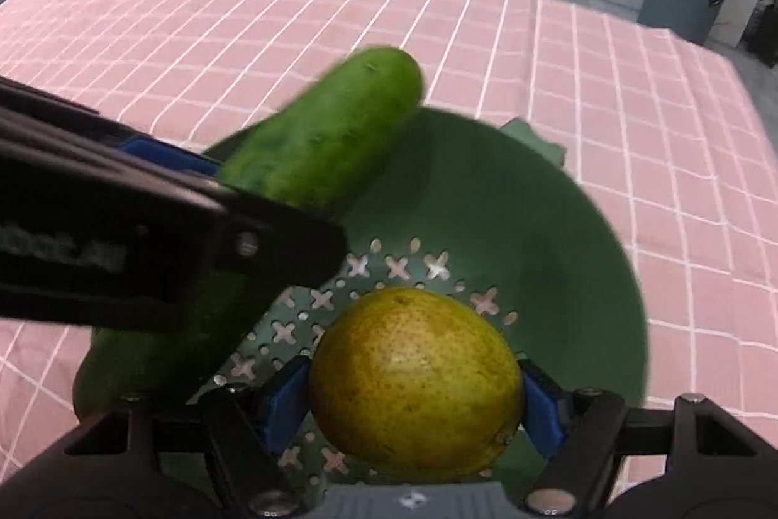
How much is the width of the yellow-green pear at (414,385)?
[A] 8.8 cm
[B] 5.6 cm
B
Looking at this photo, what's the depth of the cucumber at (326,139)?
[A] 26.9 cm
[B] 18.3 cm
[C] 12.4 cm
C
Need to know the nearer one: the yellow-green pear at (414,385) or the bowl at (547,234).
[A] the yellow-green pear
[B] the bowl
A
